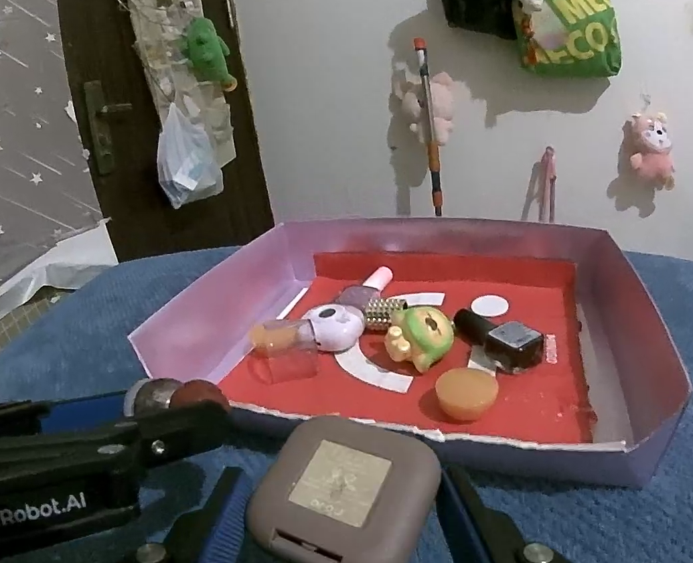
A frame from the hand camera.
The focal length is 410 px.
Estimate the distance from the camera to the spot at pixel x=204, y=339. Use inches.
12.0 in
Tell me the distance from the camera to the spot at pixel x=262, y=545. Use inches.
3.6 in
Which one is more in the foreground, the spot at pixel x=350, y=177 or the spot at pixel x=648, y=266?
the spot at pixel x=648, y=266
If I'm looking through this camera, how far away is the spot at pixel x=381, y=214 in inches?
60.9 in
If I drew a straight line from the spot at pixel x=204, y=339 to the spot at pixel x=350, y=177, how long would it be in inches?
51.1 in
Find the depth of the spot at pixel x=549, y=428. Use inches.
8.1 in
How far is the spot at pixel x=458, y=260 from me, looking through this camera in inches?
14.5 in
